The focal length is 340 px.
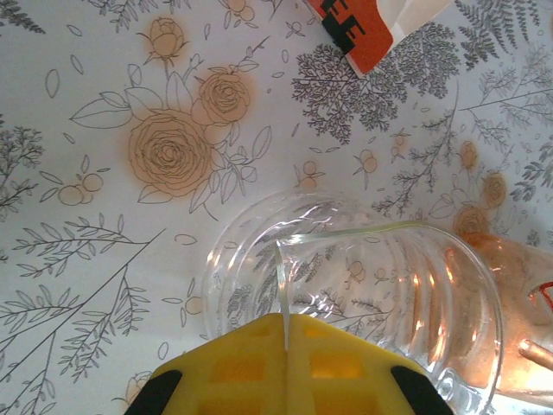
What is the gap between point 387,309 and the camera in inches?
8.61

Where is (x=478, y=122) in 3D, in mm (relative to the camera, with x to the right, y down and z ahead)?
(153, -66, 257)

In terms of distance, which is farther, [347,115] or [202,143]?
[347,115]

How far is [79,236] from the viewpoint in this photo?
151 millimetres

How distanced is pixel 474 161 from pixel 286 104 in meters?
0.160

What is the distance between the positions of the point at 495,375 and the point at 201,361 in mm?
227

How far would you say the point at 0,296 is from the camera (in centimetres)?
13.9

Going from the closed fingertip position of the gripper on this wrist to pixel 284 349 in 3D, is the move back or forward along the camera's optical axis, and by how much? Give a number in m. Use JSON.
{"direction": "back", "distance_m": 0.023}

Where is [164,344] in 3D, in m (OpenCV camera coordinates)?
(-0.057, 0.067, 0.165)

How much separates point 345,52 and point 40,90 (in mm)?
162

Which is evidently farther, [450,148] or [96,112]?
[450,148]

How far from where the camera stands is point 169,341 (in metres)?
0.166

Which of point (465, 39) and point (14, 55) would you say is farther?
point (465, 39)

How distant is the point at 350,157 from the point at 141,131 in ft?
0.396

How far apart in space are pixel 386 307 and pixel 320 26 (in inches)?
7.11

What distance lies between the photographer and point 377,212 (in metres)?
0.217

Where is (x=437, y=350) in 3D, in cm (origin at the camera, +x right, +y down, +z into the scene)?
(10.3, 9.3, 21.8)

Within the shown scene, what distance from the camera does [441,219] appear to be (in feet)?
0.788

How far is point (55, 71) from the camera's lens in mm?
148

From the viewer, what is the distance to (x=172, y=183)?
6.58 inches

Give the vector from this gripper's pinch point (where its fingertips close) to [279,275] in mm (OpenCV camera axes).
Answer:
(-2, 3, 95)

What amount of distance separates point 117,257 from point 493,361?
232mm

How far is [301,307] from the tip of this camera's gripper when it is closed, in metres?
0.104

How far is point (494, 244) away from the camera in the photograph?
8.72 inches

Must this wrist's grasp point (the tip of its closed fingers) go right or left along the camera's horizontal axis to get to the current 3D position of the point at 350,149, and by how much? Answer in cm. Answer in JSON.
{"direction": "right", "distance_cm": 4.2}

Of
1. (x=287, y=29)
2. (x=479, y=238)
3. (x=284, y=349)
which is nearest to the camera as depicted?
(x=284, y=349)

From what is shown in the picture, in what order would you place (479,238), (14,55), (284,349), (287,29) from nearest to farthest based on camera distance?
(284,349)
(14,55)
(287,29)
(479,238)
